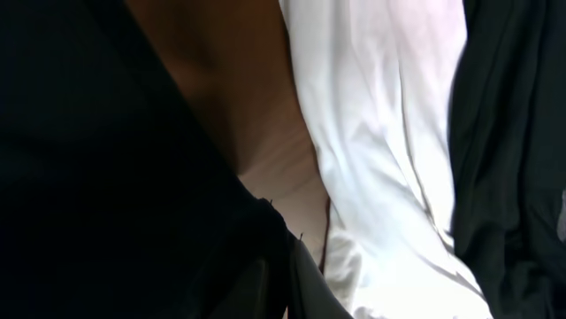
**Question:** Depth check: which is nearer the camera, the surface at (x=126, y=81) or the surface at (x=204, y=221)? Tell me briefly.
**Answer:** the surface at (x=126, y=81)

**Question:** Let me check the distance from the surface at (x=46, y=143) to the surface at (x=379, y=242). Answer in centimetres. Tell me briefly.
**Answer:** Roughly 23.3 centimeters.

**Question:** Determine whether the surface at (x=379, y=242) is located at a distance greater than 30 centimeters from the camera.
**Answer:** No.

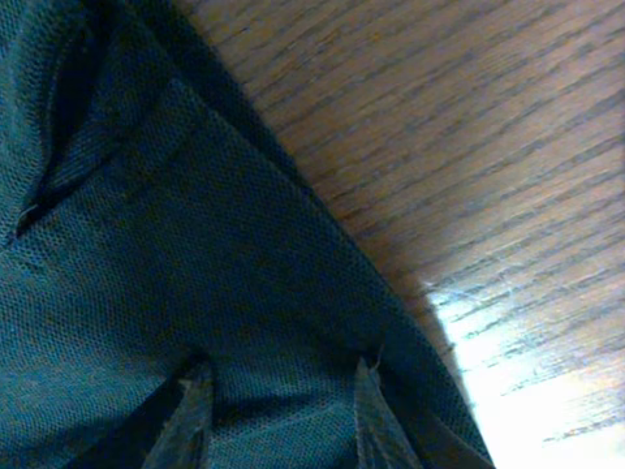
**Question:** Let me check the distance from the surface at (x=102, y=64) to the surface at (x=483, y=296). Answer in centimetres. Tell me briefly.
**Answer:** Roughly 9.0 centimeters.

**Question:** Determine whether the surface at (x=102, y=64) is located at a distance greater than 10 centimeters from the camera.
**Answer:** No.

